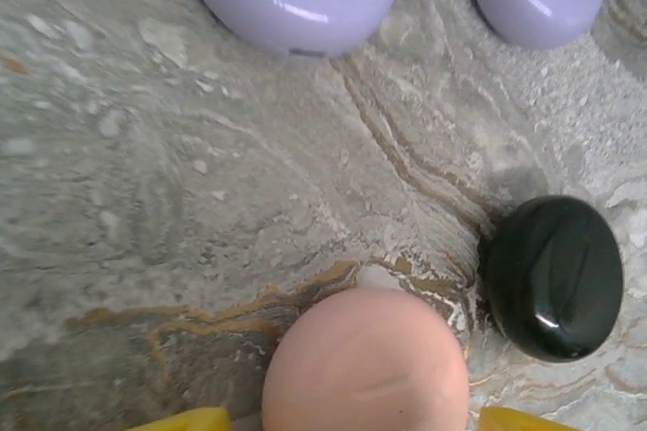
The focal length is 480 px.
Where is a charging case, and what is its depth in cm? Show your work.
Location: (307, 9)
Edges: (210, 9), (390, 9)
Apparent size = 390 - 210 = 180 px
Real size: about 3.9 cm
Distance = focal length * real size / apparent size = 480 * 3.9 / 180 = 10.4 cm
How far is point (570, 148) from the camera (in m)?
0.167
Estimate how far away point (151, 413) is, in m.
0.093
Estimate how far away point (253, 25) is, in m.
0.095
